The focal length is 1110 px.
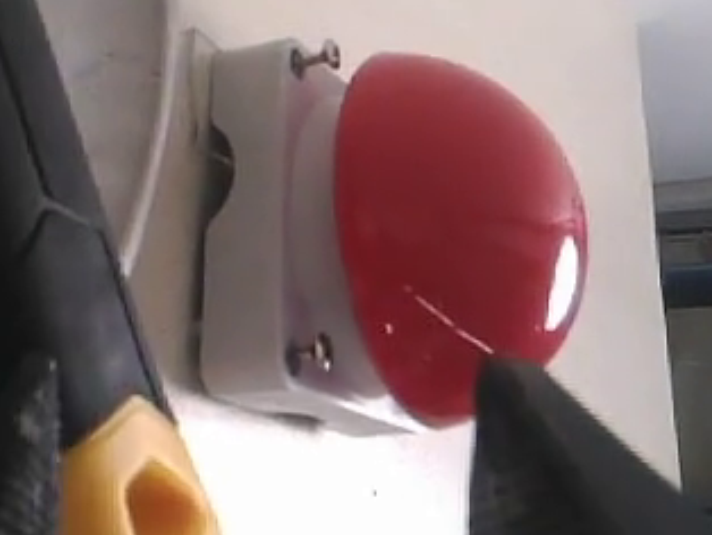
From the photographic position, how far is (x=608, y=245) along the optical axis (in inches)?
28.34

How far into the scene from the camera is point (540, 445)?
0.100 m

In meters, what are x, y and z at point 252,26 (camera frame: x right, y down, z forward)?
(-0.027, -0.063, 0.288)

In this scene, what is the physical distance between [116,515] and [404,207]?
4.20 inches

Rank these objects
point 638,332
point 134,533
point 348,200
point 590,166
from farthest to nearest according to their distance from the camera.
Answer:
1. point 638,332
2. point 590,166
3. point 348,200
4. point 134,533

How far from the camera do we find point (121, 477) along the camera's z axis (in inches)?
6.08

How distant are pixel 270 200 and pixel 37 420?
145mm

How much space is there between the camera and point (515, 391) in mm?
110

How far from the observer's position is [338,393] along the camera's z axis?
0.841 feet

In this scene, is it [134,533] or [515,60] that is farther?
[515,60]

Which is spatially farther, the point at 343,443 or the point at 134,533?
the point at 343,443

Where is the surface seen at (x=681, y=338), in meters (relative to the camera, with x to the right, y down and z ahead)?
(0.980, 0.207, 3.546)

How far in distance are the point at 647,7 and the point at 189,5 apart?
693 mm

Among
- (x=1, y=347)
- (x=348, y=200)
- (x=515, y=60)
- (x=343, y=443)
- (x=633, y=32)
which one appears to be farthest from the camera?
(x=633, y=32)

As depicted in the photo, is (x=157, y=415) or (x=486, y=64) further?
(x=486, y=64)

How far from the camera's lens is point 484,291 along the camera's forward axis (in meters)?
0.249

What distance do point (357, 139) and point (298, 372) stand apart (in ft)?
0.170

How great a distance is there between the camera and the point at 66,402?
0.146 metres

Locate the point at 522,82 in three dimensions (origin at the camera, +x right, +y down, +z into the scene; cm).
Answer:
(8.2, -9.2, 55.4)

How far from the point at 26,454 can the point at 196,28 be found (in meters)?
0.173

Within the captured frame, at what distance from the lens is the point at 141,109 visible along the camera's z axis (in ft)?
0.688

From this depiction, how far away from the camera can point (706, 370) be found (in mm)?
3512

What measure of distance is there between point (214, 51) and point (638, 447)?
54.4 cm
